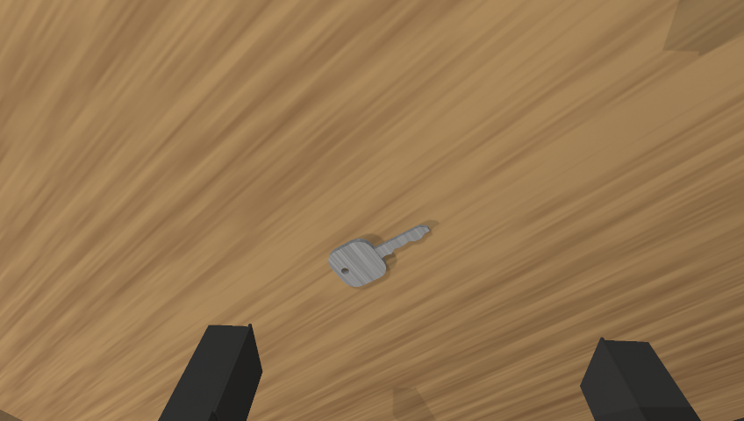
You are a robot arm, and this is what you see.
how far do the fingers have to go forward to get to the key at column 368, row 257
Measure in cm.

around 6.9 centimetres

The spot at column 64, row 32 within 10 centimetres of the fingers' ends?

no

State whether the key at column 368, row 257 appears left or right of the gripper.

left

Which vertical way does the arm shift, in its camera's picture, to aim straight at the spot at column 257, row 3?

up

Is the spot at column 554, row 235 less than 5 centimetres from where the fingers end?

no

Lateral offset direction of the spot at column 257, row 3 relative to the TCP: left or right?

left

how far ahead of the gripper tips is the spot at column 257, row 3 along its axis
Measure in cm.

around 7.2 centimetres

